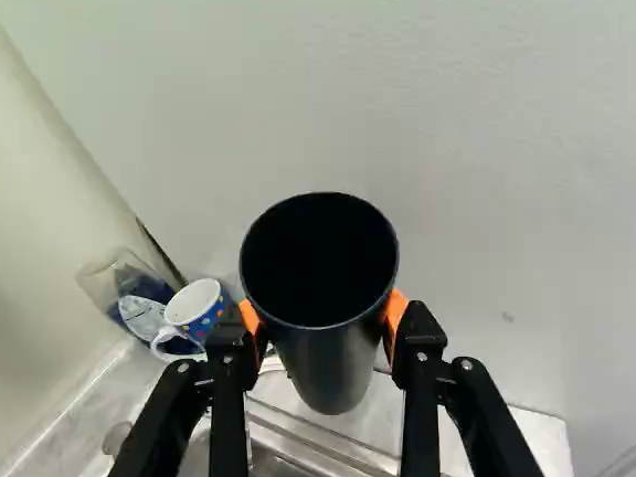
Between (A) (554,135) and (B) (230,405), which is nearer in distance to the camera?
(B) (230,405)

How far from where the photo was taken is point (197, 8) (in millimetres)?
181

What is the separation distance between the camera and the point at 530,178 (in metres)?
0.16

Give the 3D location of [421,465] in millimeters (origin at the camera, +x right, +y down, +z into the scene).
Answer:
(33, 72, 80)

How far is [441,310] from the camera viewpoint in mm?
254

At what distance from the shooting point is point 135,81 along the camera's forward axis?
0.793ft

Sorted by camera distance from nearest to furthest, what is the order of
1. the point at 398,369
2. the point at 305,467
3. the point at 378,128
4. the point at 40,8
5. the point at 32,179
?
1. the point at 398,369
2. the point at 378,128
3. the point at 40,8
4. the point at 305,467
5. the point at 32,179

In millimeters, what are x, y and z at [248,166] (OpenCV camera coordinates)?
(-63, -66, 246)

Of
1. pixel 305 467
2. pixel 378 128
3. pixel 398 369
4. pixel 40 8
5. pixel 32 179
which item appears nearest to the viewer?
pixel 398 369

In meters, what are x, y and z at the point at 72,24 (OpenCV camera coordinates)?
(-0.219, -0.190, 0.232)

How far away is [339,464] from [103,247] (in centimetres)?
45.4

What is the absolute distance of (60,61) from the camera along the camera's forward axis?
26.6cm

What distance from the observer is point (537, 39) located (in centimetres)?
12.2

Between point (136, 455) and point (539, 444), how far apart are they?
38.1 centimetres

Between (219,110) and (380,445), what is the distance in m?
0.40

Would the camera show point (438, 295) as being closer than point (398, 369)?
No

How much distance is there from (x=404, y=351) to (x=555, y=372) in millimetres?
233

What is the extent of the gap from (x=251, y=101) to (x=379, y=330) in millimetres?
188

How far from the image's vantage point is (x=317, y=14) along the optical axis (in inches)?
6.09

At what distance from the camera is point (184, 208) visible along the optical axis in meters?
0.33

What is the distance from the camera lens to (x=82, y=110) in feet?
0.98

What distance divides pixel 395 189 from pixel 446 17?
10.1cm

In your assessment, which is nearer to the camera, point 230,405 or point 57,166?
point 230,405
